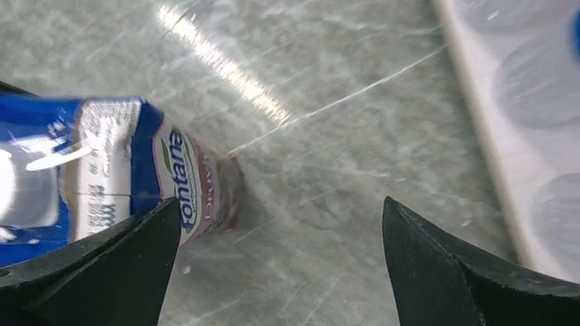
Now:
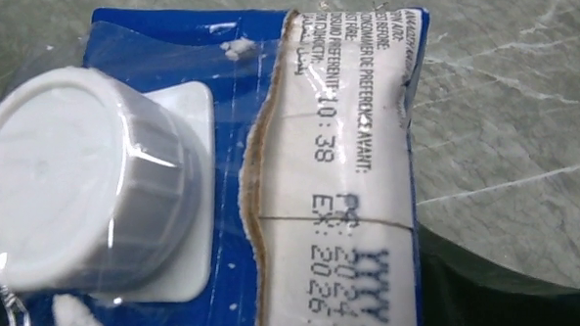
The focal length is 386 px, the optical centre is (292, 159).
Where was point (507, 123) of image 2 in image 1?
[335, 53]
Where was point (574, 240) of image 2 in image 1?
[390, 132]
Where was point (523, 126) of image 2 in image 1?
[348, 53]
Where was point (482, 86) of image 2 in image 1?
[314, 27]
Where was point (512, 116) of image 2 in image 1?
[338, 46]
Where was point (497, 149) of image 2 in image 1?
[330, 75]
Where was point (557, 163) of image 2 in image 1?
[374, 77]
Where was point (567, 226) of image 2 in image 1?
[385, 123]
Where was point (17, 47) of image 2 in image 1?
out of view
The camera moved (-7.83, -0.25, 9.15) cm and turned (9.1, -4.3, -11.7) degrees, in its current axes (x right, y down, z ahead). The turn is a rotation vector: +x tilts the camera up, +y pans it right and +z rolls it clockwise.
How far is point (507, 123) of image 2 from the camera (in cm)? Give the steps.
In image 1: (335, 53)
Lens distortion: small
Without the rotation = (335, 53) rotated by (-9.1, 4.3, 11.7) degrees = (377, 129)
Parallax in x = 377 - 507 = -130 px
Pixels from centre = 377 - 292 = 85 px
Depth = (focal length * move right - pixels from centre * move ahead) / parallax = (386 * (-7.83) - 85 * 9.15) / (-130) = (-3022.38 - 777.75) / (-130) = -3800.13 / (-130) = 29.2 cm
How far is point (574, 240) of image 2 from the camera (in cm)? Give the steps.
In image 1: (390, 132)
Lens distortion: small
Without the rotation = (390, 132) rotated by (-9.1, 4.3, 11.7) degrees = (419, 217)
Parallax in x = 419 - 574 = -155 px
Pixels from centre = 419 - 292 = 127 px
Depth = (focal length * move right - pixels from centre * move ahead) / parallax = (386 * (-7.83) - 127 * 9.15) / (-155) = (-3022.38 - 1162.05) / (-155) = -4184.43 / (-155) = 27.0 cm
